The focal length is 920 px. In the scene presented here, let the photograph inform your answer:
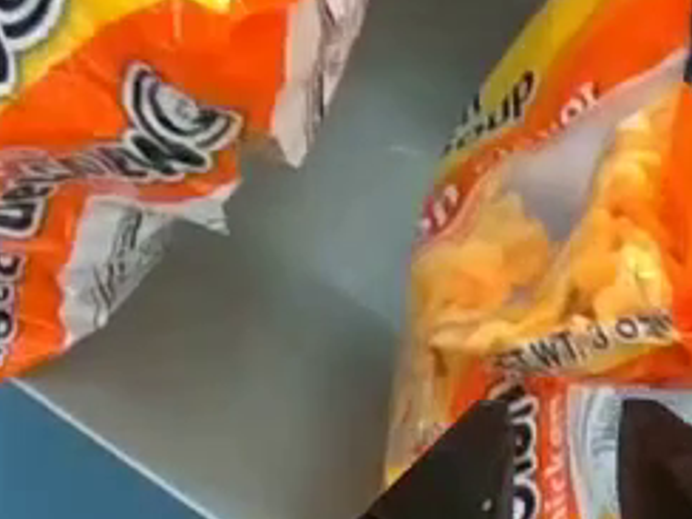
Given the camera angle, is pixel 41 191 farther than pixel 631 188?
Yes

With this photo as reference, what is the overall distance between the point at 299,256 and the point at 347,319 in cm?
2.1

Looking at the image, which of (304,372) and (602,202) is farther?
(304,372)

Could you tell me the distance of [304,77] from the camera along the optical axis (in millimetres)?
126

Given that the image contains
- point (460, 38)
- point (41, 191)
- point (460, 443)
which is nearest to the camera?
point (460, 443)

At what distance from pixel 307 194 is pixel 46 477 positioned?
4.78 inches

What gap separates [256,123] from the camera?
12.6 centimetres

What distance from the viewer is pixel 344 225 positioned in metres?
0.250

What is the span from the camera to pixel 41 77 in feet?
0.417

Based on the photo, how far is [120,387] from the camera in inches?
8.13

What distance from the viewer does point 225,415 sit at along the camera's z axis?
216 mm

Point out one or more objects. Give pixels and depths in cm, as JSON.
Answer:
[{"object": "orange Maruchan packet", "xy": [619, 214], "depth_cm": 11.0}]

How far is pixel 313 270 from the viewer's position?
254 mm

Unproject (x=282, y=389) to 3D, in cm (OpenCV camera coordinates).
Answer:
(-1.5, 3.2, 23.5)

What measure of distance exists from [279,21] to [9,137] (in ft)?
0.146

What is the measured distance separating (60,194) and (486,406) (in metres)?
0.084

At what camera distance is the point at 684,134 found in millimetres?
110

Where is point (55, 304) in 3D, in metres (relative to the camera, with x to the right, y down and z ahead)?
(-0.052, 0.008, 0.180)
